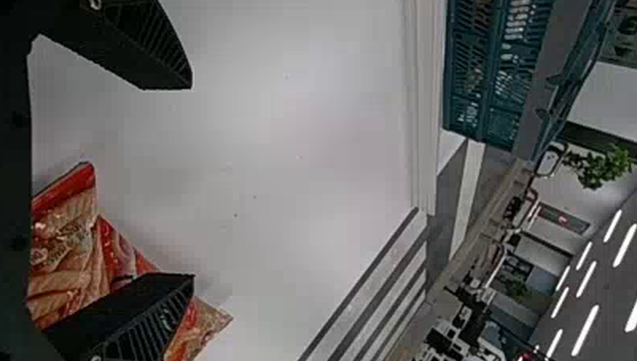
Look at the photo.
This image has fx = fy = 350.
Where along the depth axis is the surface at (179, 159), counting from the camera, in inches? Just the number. 9.7
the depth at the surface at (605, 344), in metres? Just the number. 5.680
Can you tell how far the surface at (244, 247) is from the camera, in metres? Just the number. 0.347
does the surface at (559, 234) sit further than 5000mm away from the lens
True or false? true
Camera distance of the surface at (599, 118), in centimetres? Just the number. 906.4
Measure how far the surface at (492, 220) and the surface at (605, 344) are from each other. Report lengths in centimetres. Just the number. 269.3
